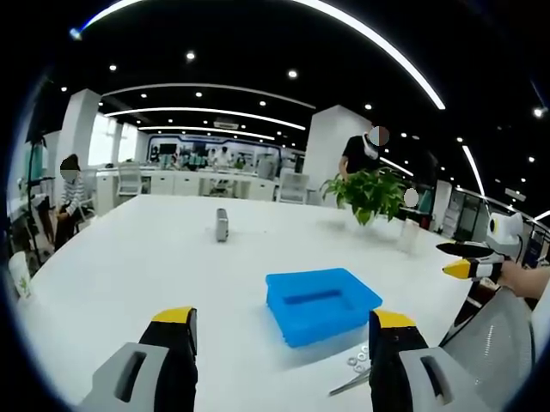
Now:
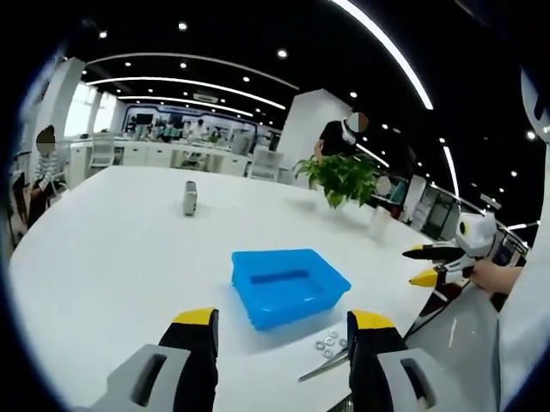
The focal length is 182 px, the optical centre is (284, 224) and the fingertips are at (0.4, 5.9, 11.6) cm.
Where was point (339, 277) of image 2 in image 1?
[371, 293]
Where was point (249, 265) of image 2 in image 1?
[283, 287]
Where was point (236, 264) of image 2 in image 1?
[270, 286]
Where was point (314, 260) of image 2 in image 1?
[346, 279]
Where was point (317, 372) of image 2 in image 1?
[348, 386]
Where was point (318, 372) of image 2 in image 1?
[349, 386]
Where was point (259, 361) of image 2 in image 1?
[292, 377]
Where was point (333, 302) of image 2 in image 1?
[365, 319]
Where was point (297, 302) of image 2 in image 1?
[329, 319]
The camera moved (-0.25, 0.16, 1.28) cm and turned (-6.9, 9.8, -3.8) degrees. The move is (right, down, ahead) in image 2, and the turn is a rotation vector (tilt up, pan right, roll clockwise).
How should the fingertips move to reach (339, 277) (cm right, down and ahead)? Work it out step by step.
Same point in image 1: (371, 293)
Lens distortion: too large to triangulate
Depth by eye: about 29.3 cm
Right of the camera: about 9.5 cm
Down from the camera: about 9.2 cm
Offset = (right, down, depth) - fingertips = (9.5, 9.2, 29.3) - (0.4, 5.9, 11.6) = (9.1, 3.3, 17.7) cm
Would closing now pinch that exact spot? no
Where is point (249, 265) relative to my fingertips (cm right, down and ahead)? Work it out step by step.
Same point in image 1: (283, 287)
Lens distortion: small
Corrected for the turn = (283, 287) rotated by (6.9, -9.8, 3.8) degrees = (249, 263)
Parallax in y = 263 - 265 = -2 px, too small to triangulate
Depth by eye: about 28.8 cm
Right of the camera: about -5.7 cm
Down from the camera: about 6.8 cm
Offset = (right, down, depth) - fingertips = (-5.7, 6.8, 28.8) - (0.4, 5.9, 11.6) = (-6.1, 0.9, 17.2) cm
Would closing now pinch that exact spot? no
